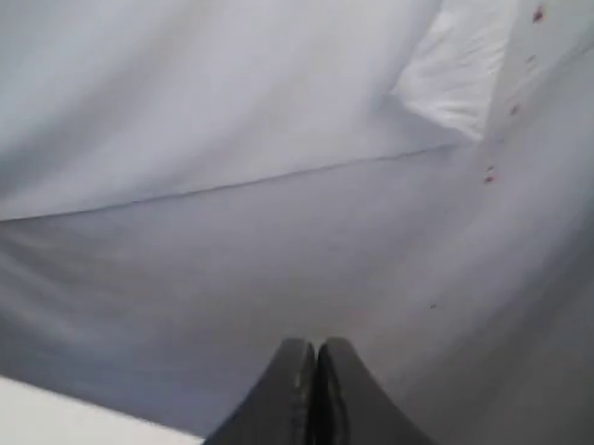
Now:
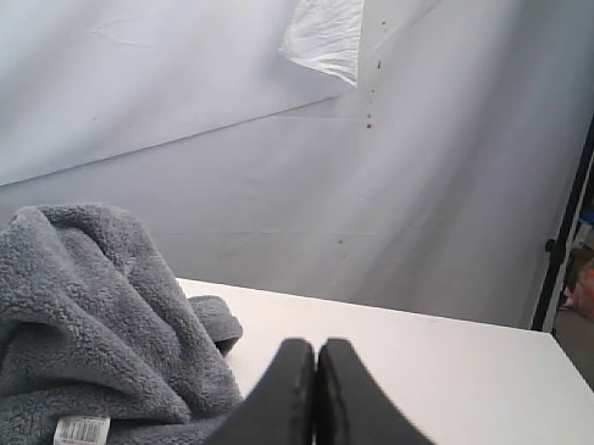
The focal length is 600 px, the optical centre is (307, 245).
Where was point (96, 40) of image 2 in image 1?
[182, 65]
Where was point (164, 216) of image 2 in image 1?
[243, 259]
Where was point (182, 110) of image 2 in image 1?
[272, 148]
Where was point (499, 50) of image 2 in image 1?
out of view
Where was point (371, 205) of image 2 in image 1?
[481, 269]
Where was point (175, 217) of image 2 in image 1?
[255, 261]
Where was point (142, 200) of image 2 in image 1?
[221, 240]
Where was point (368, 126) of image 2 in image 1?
[489, 179]
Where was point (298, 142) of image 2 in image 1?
[402, 192]
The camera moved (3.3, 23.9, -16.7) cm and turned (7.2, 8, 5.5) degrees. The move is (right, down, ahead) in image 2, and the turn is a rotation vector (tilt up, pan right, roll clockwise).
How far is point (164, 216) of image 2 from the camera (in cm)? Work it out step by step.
Match in image 1: (243, 259)
Lens distortion: small
With the camera's turn undone = (243, 259) rotated by (-7.2, -8, -5.5) degrees = (161, 347)
Parallax in y = 347 - 216 = 131 px
Pixels from centre = 347 - 245 = 102 px
Depth = (focal length * move down - pixels from centre * move ahead) / parallax = (600 * 23.9 - 102 * (-16.7)) / 131 = (14340 - (-1703.4)) / 131 = 16043.4 / 131 = 122.5 cm
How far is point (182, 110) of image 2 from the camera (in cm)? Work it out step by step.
Match in image 1: (272, 148)
Lens distortion: small
With the camera's turn undone = (272, 148) rotated by (-7.2, -8, -5.5) degrees = (182, 231)
Parallax in y = 231 - 110 = 121 px
Pixels from centre = 231 - 245 = -14 px
Depth = (focal length * move down - pixels from centre * move ahead) / parallax = (600 * 23.9 - (-14) * (-16.7)) / 121 = (14340 - 233.8) / 121 = 14106.2 / 121 = 116.6 cm
